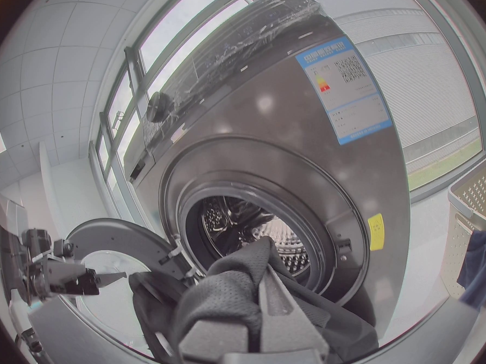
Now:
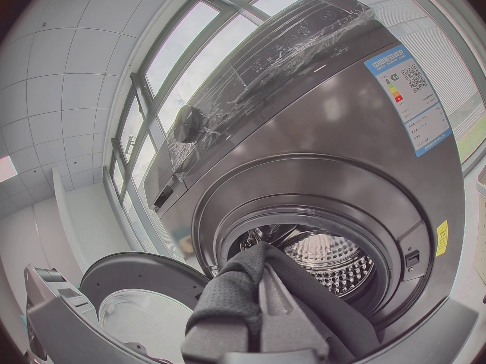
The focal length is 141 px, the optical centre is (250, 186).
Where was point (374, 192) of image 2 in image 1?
[299, 175]
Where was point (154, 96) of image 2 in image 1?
[145, 72]
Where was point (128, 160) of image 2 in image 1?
[114, 136]
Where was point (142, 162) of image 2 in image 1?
[128, 138]
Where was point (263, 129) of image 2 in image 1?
[208, 114]
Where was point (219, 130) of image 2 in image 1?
[178, 114]
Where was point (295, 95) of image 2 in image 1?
[234, 86]
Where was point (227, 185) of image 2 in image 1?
[184, 161]
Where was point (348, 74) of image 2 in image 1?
[279, 68]
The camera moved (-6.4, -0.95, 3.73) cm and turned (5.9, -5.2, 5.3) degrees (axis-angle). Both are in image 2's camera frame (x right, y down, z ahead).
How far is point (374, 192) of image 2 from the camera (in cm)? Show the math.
Same point in image 1: (299, 175)
Lens distortion: too large to triangulate
Depth by eye ≈ 12.5 cm
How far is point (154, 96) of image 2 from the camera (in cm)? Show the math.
Same point in image 1: (145, 72)
Lens distortion: too large to triangulate
Depth by eye ≈ 138.1 cm
